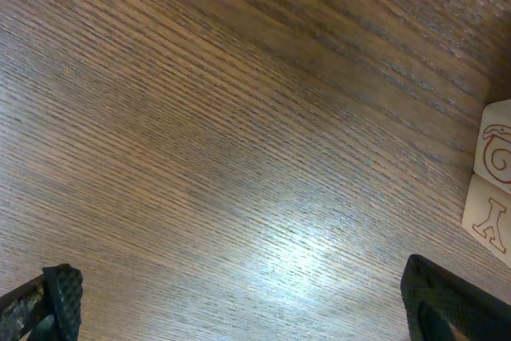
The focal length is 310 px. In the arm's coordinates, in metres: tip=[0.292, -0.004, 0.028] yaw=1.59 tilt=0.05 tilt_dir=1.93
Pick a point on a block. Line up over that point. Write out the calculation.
Block: at (498, 222)
Where the gripper would land: (225, 209)
Offset right in the image ≈ 0.107 m
Offset up in the image ≈ 0.004 m
Image right, in the arm's axes = (cos(yaw), sin(yaw)) = (cos(1.59), sin(1.59)) = (-0.019, 1.000)
Image up, in the arm's axes = (-sin(yaw), cos(yaw)) = (-1.000, -0.019)
Move = offset right × image right + offset up × image up = 0.107 × (-0.019, 1.000) + 0.004 × (-1.000, -0.019) = (-0.006, 0.107) m
New position = tip + move = (0.292, -0.004) + (-0.006, 0.107) = (0.286, 0.103) m
Distance to move = √((-0.006)² + 0.107²) = 0.107 m
Lined up before moving (within 0.02 m)? 0.107 ≥ 0.02, so no
